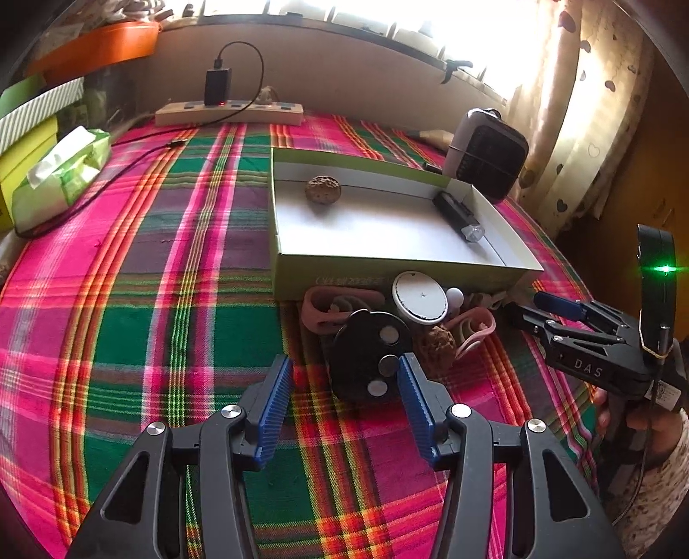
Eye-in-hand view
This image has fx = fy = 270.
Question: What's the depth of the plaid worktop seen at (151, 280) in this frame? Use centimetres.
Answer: About 13.2 centimetres.

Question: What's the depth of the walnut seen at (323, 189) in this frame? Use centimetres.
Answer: About 20.3 centimetres.

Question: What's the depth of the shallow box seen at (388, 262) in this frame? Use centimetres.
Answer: About 14.0 centimetres.

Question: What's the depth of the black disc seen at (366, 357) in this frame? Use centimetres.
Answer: About 11.6 centimetres.

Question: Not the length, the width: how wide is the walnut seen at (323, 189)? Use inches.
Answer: About 1.2 inches.

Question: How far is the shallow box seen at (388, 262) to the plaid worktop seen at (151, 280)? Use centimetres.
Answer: About 14.3 centimetres.

